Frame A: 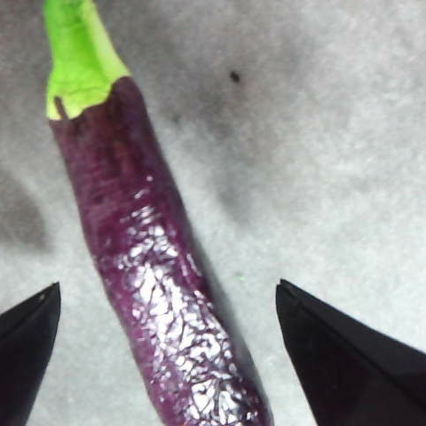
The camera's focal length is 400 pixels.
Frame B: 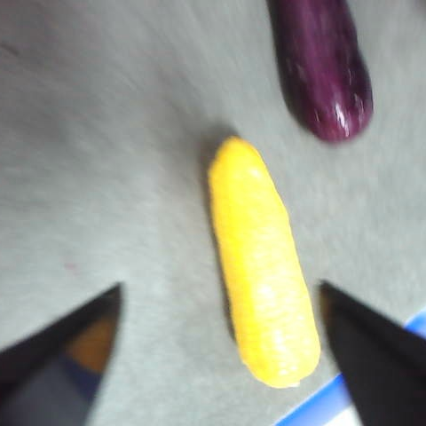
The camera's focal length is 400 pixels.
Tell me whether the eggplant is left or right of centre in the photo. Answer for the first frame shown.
Left.
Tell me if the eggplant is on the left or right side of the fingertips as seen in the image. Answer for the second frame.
Right.
